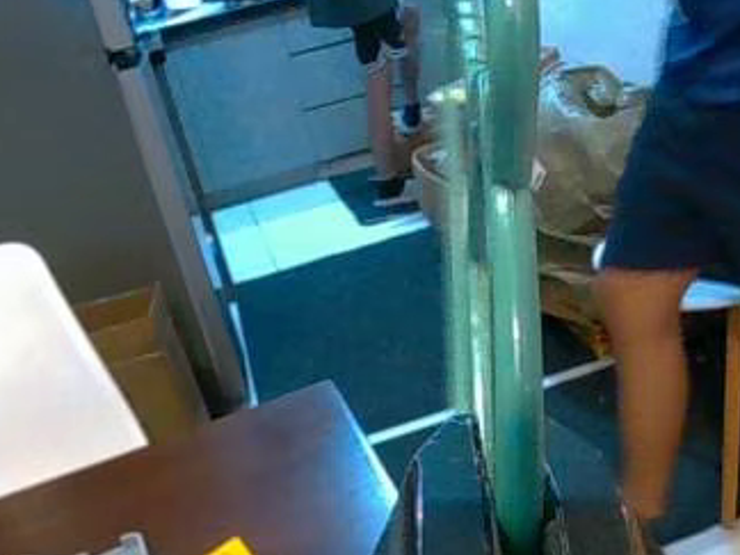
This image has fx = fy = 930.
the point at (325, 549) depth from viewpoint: 55.7 cm
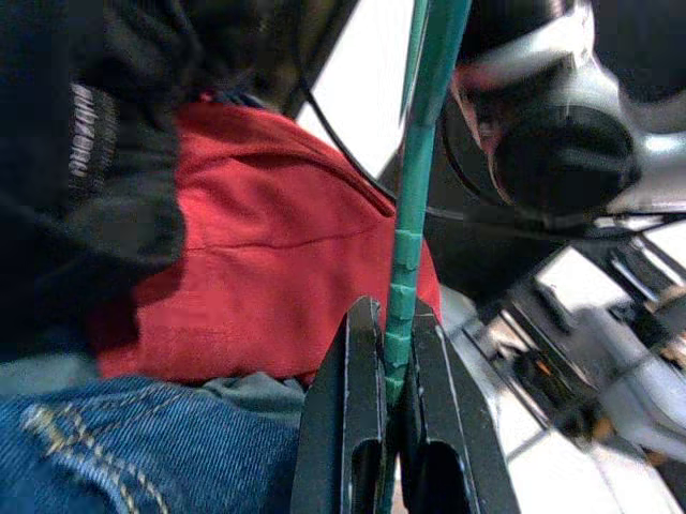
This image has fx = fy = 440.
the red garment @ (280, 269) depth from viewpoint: 19.7 cm
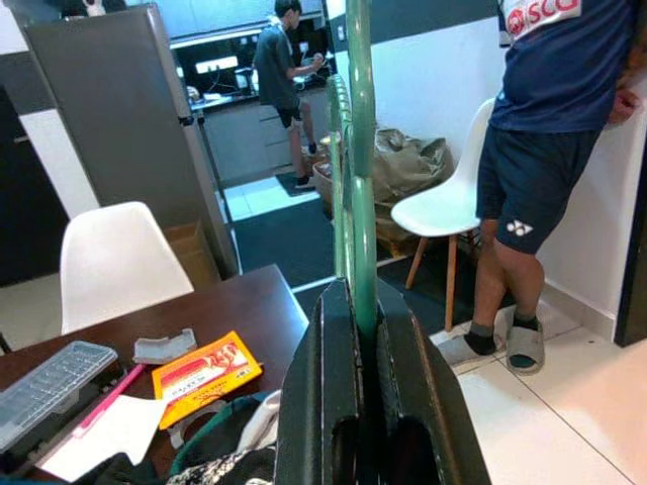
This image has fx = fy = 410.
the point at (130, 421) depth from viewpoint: 47.8 cm
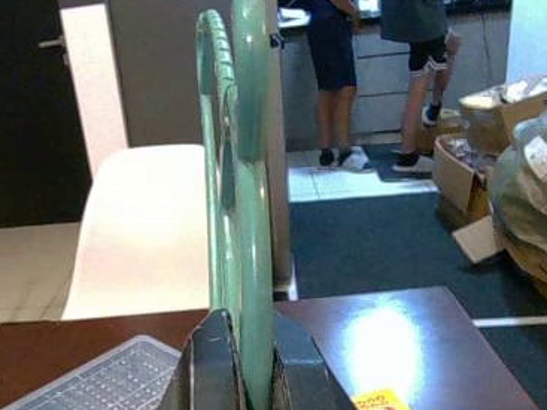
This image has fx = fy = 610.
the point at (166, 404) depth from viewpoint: 7.8 cm
